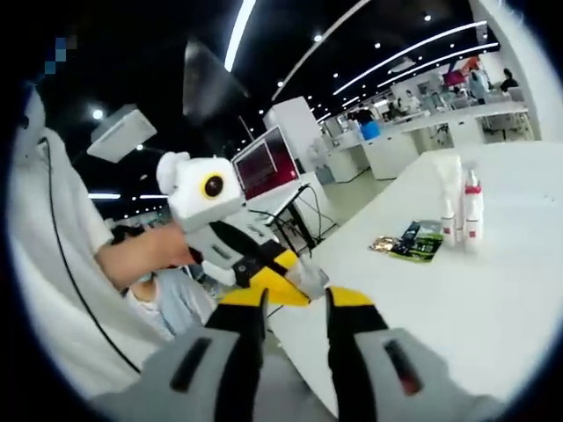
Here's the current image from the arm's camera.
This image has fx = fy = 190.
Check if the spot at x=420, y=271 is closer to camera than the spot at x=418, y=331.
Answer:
No.
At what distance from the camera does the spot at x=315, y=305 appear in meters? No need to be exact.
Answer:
0.24
